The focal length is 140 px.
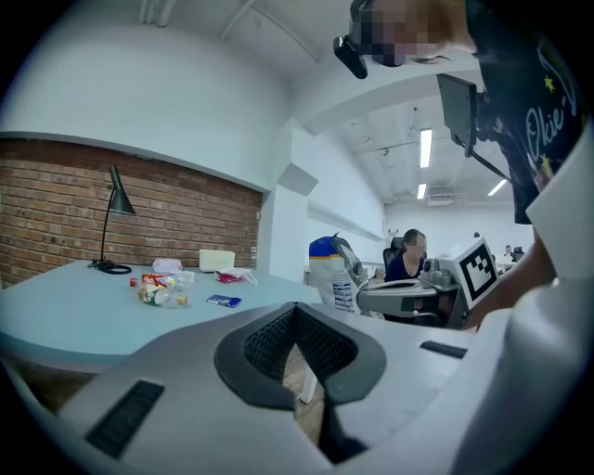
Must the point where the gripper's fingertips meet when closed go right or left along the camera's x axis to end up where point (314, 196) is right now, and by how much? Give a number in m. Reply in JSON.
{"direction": "right", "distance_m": 0.214}

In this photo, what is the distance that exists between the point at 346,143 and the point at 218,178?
259.6cm

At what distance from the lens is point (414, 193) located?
3906 millimetres

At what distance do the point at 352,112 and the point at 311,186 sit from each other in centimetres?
77.7

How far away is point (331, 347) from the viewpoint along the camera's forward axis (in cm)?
6.1

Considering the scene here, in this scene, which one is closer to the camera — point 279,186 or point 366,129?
point 279,186

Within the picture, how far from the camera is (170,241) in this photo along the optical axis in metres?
0.705

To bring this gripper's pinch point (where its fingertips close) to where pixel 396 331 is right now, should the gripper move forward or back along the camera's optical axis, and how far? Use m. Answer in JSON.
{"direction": "back", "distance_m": 0.061}

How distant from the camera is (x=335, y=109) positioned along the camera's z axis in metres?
0.939

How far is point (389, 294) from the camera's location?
14.5cm

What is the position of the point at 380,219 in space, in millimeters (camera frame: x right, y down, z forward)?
(2958, -501, 4366)

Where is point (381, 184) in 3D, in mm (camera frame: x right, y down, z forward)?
(2650, -1522, 3742)

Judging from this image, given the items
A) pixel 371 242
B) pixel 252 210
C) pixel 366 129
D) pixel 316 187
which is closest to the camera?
pixel 252 210

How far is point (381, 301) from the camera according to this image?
0.148m

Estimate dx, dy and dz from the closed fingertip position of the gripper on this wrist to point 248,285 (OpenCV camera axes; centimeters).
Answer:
(-22.7, 18.8, 50.7)

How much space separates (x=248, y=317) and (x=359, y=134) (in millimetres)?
3063

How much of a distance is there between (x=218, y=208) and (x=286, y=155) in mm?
674

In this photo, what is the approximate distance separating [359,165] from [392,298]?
3.584 metres

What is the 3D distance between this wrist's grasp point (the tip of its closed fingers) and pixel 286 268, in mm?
1077

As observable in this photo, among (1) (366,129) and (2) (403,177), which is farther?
(2) (403,177)

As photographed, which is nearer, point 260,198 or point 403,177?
point 260,198

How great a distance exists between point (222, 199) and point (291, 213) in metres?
0.580

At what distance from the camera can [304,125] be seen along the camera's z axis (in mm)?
1163

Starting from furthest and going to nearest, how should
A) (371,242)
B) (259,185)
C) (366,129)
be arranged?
(371,242) → (366,129) → (259,185)

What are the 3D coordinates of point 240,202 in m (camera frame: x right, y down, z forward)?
(-0.436, -0.252, 1.073)

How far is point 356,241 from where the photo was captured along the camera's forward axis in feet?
9.591

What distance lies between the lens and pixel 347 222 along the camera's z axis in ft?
7.776
